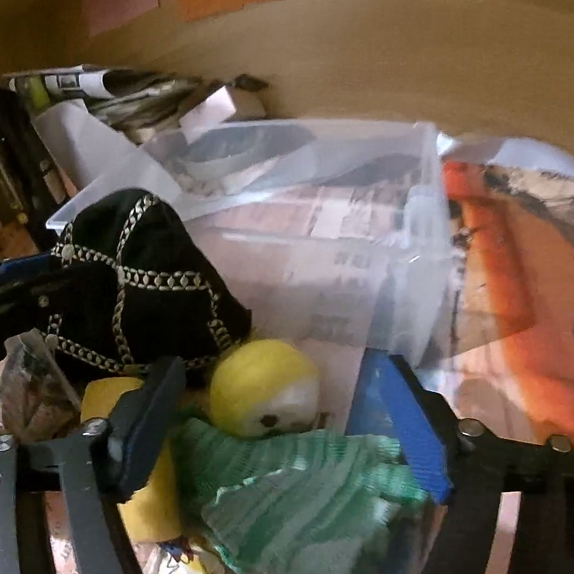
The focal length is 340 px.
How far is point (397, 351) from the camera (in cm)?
16.9
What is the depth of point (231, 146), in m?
0.303
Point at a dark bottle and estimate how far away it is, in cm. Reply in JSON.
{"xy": [29, 171], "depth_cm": 28.8}
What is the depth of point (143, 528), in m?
0.084
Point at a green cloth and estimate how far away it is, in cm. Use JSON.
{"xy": [300, 511], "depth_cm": 8.7}
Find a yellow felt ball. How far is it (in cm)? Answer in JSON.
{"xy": [263, 388], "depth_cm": 12.1}
